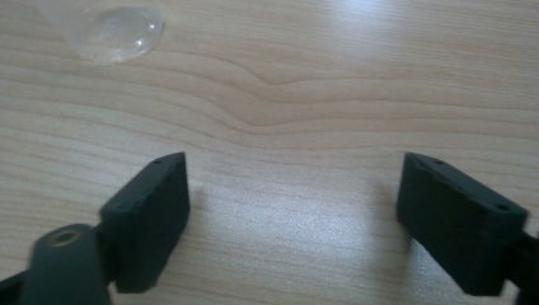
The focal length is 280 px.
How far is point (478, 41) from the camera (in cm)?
14.8
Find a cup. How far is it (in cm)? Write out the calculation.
Position in the image: (111, 32)
Endpoints: (59, 31), (160, 31)
Size in the image = 160 − 59 = 101 px
True size ≈ 5.7 cm
Distance from the camera = focal length × true size / size in the image = 280 × 5.7 / 101 = 15.8 cm
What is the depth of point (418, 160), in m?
0.08
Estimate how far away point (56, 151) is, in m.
0.12
